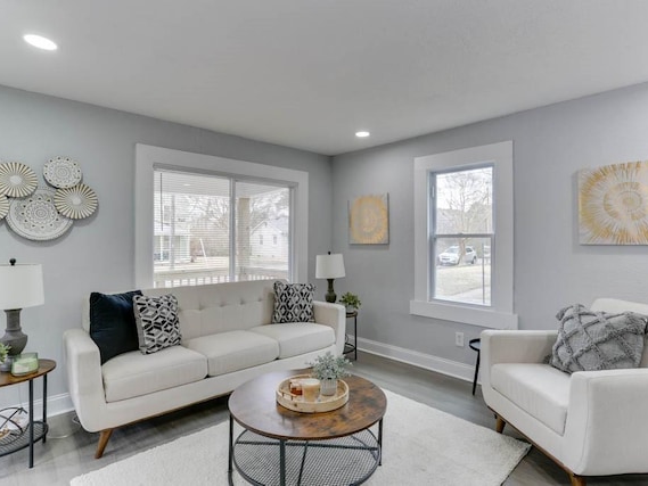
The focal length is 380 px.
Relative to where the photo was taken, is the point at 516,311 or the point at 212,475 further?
the point at 516,311

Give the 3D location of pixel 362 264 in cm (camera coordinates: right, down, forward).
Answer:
(47, 27, 460)

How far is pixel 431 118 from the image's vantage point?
347 cm

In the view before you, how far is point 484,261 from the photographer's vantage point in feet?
11.9

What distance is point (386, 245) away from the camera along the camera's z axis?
4.34 metres

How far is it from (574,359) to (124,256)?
3.41m

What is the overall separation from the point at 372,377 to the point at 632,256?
2.30 meters

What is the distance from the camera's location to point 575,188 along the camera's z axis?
9.80 feet

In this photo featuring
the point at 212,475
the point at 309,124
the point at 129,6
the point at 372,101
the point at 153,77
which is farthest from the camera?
the point at 309,124

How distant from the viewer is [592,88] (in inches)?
109

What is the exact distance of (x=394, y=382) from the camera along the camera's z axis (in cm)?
351

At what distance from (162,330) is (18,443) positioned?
104 centimetres

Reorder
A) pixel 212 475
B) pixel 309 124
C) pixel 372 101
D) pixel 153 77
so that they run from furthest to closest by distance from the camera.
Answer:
pixel 309 124 > pixel 372 101 > pixel 153 77 > pixel 212 475

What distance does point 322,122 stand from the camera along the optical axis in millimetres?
3549

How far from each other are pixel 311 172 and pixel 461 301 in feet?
7.68

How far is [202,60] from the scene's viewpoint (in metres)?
2.32

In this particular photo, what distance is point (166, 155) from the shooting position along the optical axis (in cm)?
343

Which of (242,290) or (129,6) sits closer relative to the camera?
(129,6)

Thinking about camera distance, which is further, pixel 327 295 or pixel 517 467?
pixel 327 295

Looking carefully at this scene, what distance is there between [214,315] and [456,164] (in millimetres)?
2721

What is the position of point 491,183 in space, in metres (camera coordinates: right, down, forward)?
(1.59, -0.56, 3.59)

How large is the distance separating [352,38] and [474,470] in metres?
2.53

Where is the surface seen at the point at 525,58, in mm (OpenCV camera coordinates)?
(1229, -1126, 2311)
